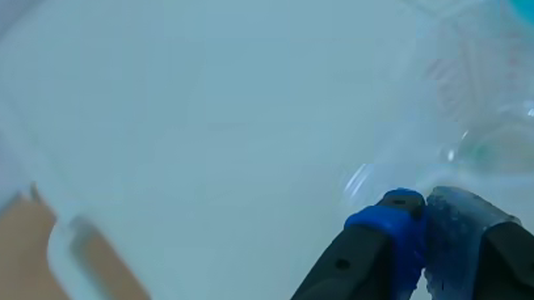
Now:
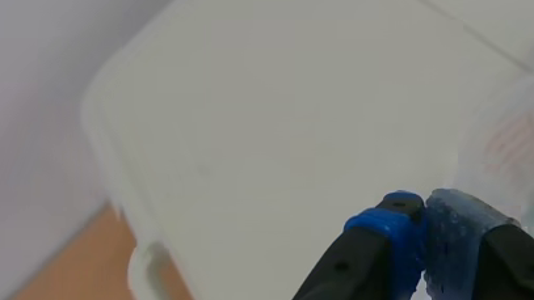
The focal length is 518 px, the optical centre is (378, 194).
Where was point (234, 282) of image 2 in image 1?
[171, 245]
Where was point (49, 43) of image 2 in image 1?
out of view
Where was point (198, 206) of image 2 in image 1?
[124, 174]
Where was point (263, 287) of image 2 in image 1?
[203, 247]
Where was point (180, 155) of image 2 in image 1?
[98, 125]
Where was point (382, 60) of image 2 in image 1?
[308, 19]
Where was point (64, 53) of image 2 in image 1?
out of view
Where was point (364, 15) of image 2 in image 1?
out of view
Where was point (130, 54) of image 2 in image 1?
[29, 27]
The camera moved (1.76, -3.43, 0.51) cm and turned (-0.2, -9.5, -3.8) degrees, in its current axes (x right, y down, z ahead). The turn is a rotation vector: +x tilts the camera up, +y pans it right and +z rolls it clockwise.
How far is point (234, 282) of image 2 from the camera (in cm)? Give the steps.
Match in image 1: (171, 245)
Lens distortion: small
Corrected for the turn = (171, 245) rotated by (0.2, 9.5, 3.8) degrees = (263, 230)
Parallax in y = 230 - 282 = -52 px
Pixels from centre = 230 - 194 = 36 px
Depth = (focal length * move down - pixels from centre * move ahead) / parallax = (518 * (-3.43) - 36 * 0.51) / (-52) = (-1776.74 - 18.36) / (-52) = -1795.1 / (-52) = 34.5 cm
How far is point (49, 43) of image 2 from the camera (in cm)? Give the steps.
Match in image 1: out of view, so can't triangulate
Depth: about 59.6 cm
